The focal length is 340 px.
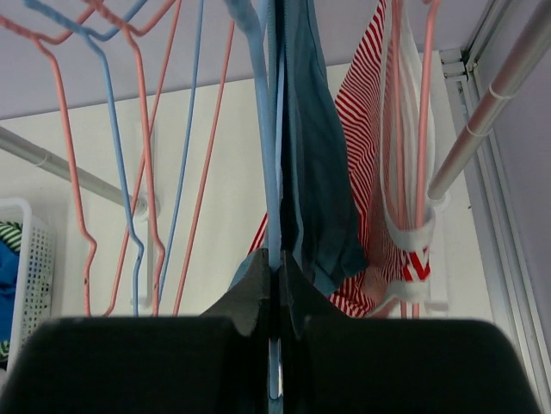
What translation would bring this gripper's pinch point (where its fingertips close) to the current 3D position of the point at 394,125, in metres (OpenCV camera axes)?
(0.101, -0.092, 0.139)

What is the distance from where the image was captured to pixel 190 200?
64.4 cm

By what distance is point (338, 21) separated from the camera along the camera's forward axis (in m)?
0.571

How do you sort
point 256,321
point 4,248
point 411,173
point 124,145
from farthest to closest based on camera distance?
point 124,145
point 4,248
point 411,173
point 256,321

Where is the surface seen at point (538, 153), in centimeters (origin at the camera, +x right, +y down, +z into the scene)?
(37.9, -8.4, 48.6)

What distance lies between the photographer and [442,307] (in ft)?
1.638

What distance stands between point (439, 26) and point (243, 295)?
2.204 feet

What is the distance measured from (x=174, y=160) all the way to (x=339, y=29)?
39.3cm

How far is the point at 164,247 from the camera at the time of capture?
62.7cm

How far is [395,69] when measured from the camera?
288 mm

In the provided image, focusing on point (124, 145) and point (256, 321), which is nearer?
point (256, 321)

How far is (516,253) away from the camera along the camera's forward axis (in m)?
0.535

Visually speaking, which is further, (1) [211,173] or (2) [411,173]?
(1) [211,173]

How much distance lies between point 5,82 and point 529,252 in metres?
1.006

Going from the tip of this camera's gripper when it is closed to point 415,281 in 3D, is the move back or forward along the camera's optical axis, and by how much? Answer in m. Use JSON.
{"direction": "forward", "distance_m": 0.056}

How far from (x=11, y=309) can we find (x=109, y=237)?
19.0 centimetres

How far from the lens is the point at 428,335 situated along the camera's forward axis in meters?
0.032

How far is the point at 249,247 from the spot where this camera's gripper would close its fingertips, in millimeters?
455

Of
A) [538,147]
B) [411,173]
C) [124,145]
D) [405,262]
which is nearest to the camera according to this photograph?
[405,262]

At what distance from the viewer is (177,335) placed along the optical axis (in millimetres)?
32

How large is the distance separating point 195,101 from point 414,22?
17.28 inches

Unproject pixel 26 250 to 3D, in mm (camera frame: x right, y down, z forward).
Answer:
(-424, 67, 559)

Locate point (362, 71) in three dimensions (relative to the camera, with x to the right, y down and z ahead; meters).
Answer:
(0.098, -0.163, 0.392)

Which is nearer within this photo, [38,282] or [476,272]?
[476,272]

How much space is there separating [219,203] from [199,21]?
0.309 metres

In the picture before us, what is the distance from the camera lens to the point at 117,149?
69.6 cm

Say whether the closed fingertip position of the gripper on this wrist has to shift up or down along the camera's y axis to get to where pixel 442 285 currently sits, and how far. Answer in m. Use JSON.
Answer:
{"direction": "down", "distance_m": 0.094}
